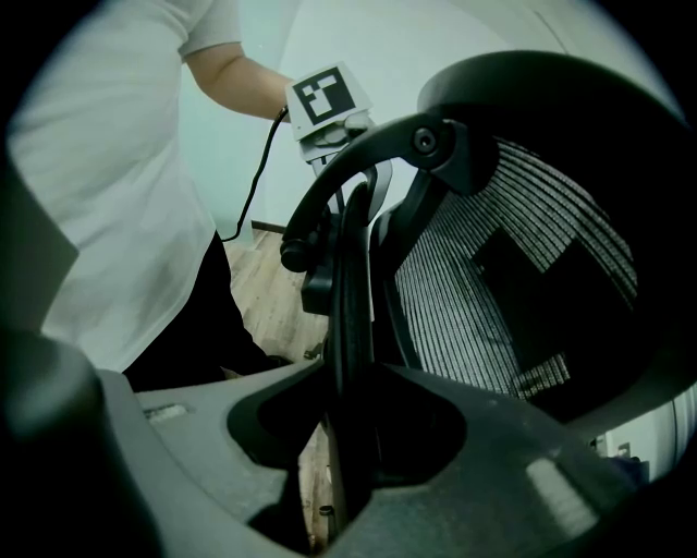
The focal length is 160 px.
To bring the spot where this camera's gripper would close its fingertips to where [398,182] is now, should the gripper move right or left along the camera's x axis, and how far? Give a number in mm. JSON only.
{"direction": "right", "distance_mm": 457}

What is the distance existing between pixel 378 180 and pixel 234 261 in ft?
5.295

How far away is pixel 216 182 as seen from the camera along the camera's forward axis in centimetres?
111.8

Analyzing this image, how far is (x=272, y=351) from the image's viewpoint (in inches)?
39.41

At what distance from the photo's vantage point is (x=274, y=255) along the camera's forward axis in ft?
5.051

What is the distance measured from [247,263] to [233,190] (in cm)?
69.0

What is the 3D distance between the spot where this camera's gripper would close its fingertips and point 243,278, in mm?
1484

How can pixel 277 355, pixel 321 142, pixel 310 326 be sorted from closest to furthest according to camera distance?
pixel 321 142 → pixel 277 355 → pixel 310 326

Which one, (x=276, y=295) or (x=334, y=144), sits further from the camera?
(x=276, y=295)

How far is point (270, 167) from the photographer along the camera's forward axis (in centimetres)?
126.6

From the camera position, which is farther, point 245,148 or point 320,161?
point 245,148

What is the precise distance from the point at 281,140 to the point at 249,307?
1.432 meters

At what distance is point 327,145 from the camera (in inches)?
6.86

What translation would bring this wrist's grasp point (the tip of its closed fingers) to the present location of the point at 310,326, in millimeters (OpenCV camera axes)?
(-283, 313, 1096)

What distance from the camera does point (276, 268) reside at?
1.445m

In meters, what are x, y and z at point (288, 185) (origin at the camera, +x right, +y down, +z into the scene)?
(-0.586, -0.888, 1.402)

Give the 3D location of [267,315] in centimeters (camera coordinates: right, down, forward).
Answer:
(-61.7, 28.1, 114.8)

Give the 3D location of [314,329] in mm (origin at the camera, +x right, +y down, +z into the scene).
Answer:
(-263, 388, 1193)

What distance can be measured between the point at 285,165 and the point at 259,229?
793mm

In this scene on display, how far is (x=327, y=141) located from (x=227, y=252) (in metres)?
1.701

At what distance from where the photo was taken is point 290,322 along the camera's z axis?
1176 millimetres

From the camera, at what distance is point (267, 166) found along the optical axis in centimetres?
125.1

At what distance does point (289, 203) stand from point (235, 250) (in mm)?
717

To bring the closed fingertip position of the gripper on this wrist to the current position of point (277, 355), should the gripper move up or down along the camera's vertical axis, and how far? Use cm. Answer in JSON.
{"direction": "down", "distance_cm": 45.2}

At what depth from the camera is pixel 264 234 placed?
5.514ft

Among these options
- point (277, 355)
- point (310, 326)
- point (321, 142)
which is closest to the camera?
point (321, 142)

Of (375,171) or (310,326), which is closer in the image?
(375,171)
